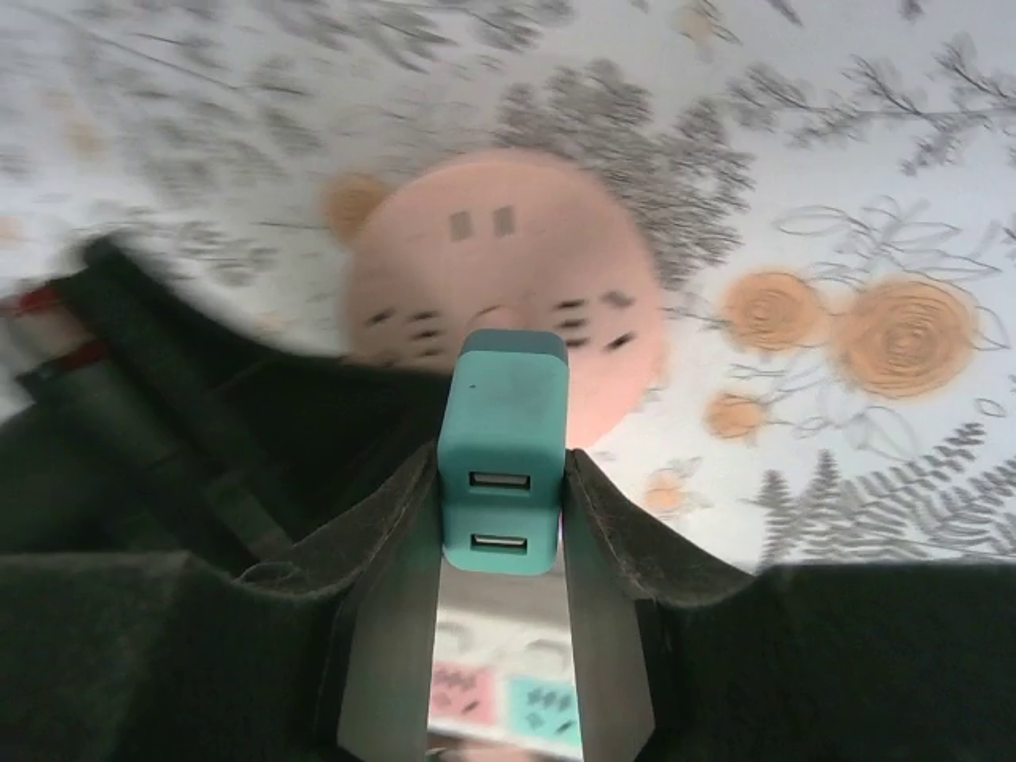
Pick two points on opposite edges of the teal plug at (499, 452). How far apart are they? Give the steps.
Physical size ~ 2.6 cm
Edge pixels: (437, 450), (564, 455)
Size in pixels = sqrt((564 - 437)**2 + (455 - 450)**2) = 127 px
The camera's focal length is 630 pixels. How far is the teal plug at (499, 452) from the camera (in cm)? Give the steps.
Depth = focal length * physical size / size in pixels = 630 * 2.6 / 127 = 12.9 cm
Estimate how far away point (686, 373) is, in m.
0.220
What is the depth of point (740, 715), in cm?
3.0
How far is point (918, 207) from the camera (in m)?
0.182
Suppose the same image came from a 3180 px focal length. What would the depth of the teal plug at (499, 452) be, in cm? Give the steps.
Depth = focal length * physical size / size in pixels = 3180 * 2.6 / 127 = 65.1 cm
